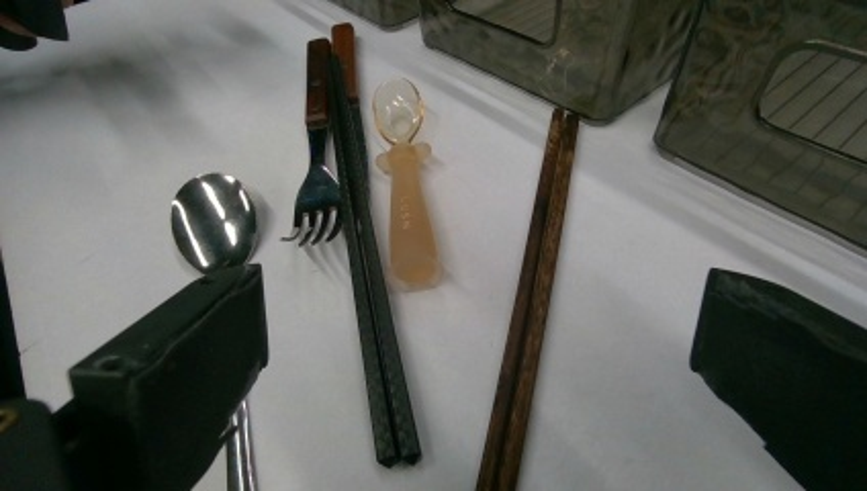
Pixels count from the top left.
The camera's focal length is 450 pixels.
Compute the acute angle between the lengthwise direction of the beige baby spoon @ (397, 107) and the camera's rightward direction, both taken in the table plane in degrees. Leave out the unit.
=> 82
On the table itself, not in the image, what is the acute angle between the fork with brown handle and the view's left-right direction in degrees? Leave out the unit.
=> 84
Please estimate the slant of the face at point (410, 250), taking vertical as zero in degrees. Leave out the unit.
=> 68
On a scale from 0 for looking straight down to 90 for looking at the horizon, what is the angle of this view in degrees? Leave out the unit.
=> 41
